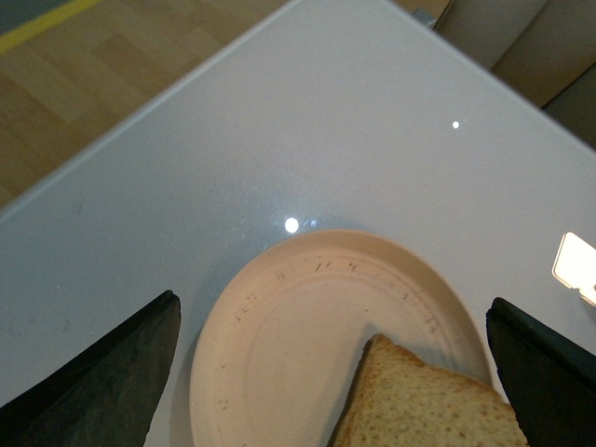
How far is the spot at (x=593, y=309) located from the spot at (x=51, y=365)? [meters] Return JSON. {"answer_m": 0.480}
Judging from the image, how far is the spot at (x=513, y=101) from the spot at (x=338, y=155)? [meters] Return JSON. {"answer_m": 0.285}
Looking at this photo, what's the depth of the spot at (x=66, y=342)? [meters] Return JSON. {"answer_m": 0.246}
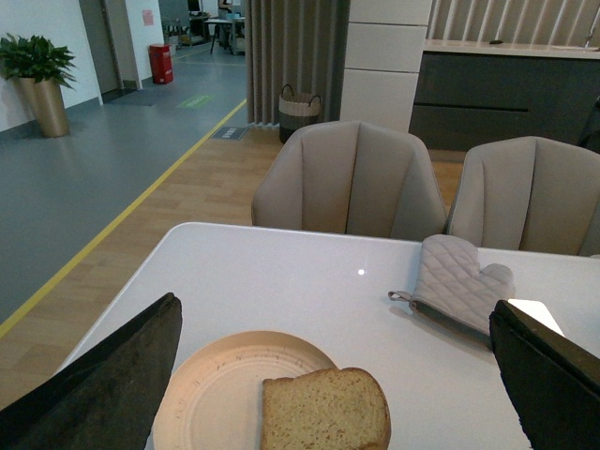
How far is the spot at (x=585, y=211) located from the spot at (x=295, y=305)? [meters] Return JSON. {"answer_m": 0.736}
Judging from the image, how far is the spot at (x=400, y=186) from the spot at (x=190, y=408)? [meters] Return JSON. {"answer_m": 0.664}
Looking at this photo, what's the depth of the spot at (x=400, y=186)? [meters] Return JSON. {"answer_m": 0.893}
